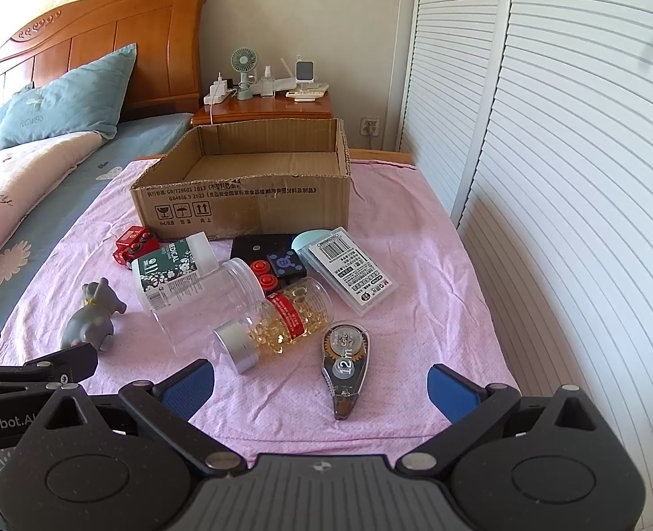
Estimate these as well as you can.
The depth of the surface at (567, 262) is 0.398 metres.
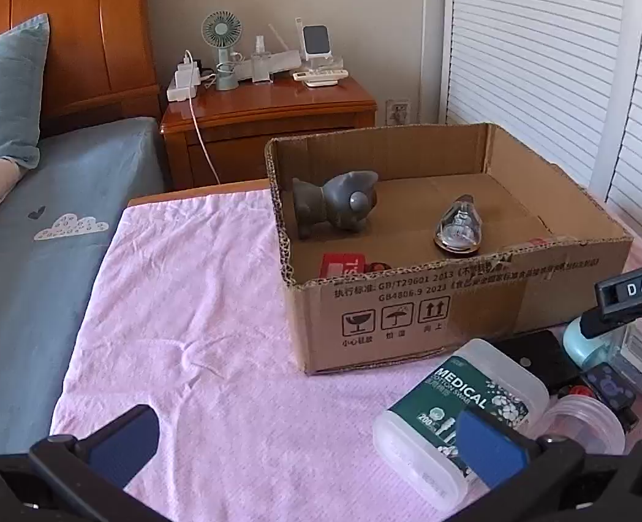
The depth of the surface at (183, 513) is 0.216 metres.
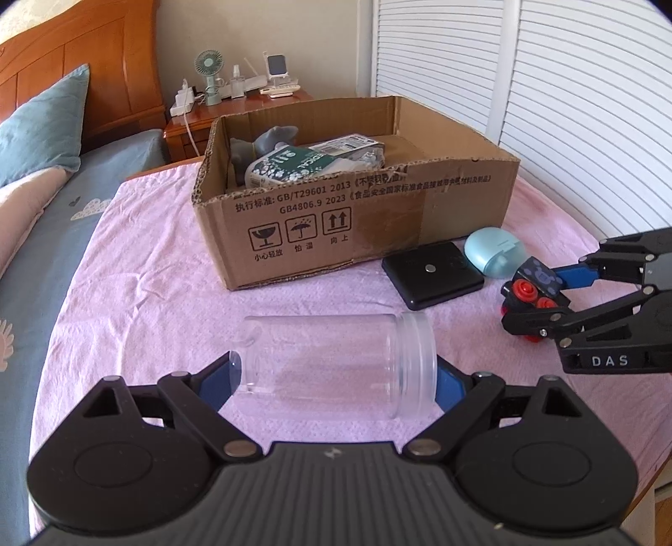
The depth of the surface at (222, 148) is 0.314 metres.
